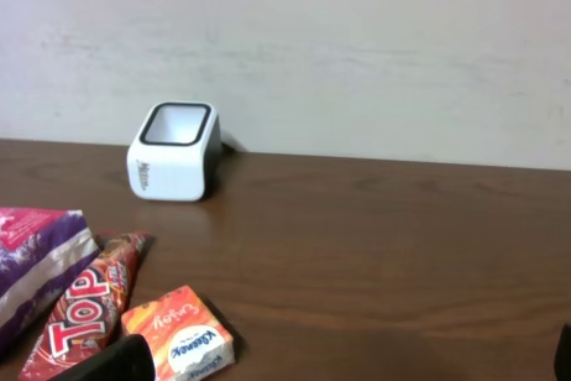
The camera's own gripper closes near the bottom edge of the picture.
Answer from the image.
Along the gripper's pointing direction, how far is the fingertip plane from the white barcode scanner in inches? 14.9
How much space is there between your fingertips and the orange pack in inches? 8.0
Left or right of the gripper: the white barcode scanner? left
